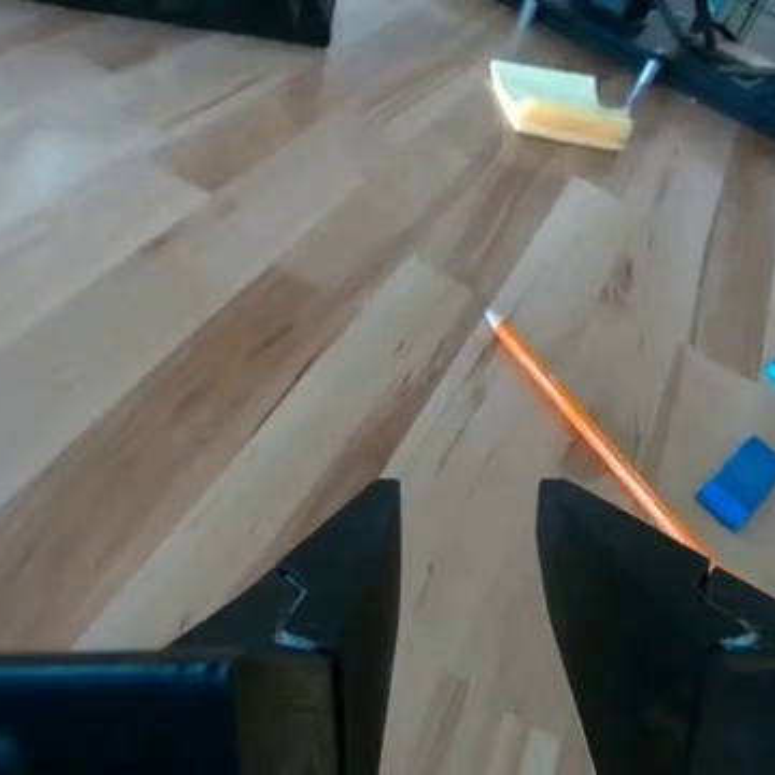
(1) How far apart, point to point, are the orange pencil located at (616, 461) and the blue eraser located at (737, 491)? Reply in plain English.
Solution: The distance is about 5.2 centimeters.
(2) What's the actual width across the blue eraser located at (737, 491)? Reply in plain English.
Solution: Somewhere near 2.0 centimeters.
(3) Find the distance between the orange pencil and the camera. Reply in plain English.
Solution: 27.9 centimeters from the camera.
